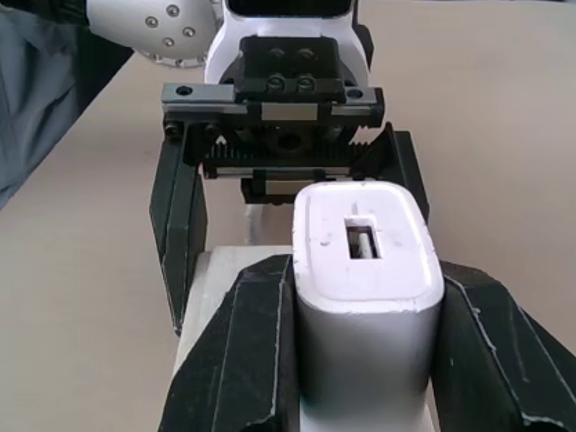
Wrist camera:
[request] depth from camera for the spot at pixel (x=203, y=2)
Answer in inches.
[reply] 9.8 inches.
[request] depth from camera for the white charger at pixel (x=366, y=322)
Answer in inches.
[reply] 3.0 inches.
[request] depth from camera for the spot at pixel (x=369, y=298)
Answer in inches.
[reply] 3.1 inches.
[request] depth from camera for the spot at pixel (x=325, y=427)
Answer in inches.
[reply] 3.6 inches.
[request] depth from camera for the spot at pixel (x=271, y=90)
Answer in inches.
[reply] 6.9 inches.
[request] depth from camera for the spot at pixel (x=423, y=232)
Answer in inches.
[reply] 3.6 inches.
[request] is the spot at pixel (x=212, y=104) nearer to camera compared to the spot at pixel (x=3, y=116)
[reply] Yes.
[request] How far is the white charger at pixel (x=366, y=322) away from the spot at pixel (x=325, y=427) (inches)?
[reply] 1.0 inches.
